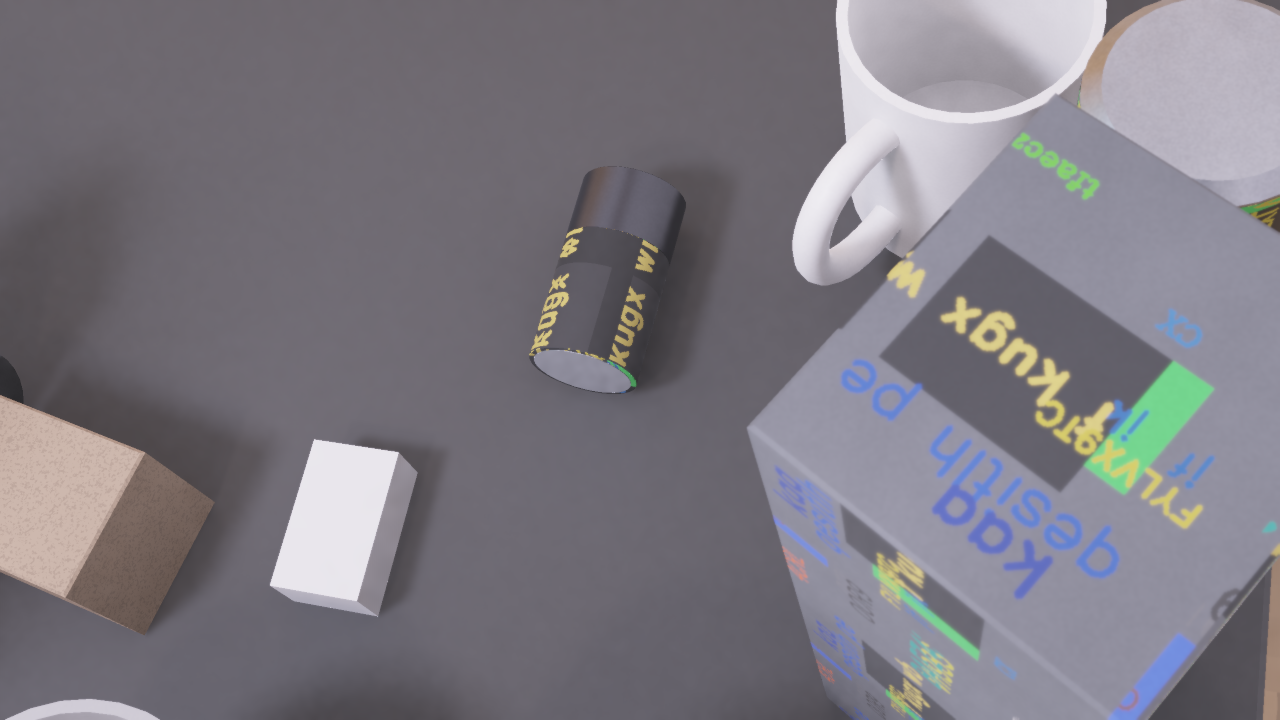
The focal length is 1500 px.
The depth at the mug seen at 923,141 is 39.0 cm.
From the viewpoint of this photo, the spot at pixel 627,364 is 43.4 cm away.
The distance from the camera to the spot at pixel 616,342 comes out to 43.2 cm.
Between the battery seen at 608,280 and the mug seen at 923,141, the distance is 10.1 cm.
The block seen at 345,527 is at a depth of 43.5 cm.
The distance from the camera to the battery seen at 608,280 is 43.6 cm.
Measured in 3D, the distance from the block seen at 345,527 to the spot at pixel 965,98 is 23.2 cm.
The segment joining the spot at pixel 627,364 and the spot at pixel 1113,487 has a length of 23.9 cm.
